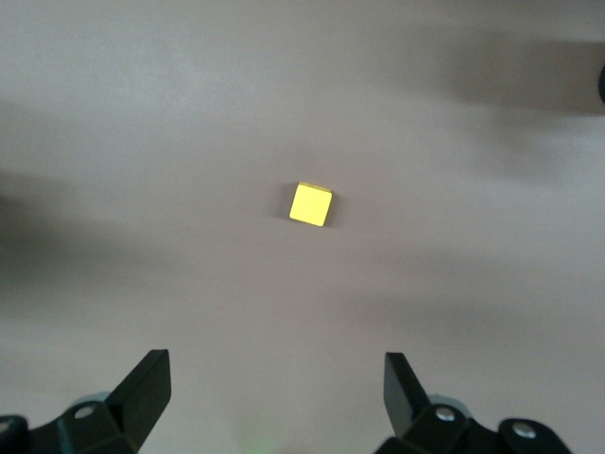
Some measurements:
Given the spot at 256,127 and the spot at 446,412, the farther one from the lens is the spot at 256,127.
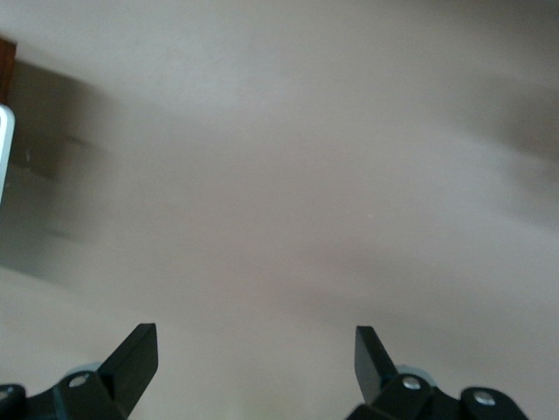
Given the spot at 72,297 and the spot at 511,101, the farther one from the lens is the spot at 72,297.
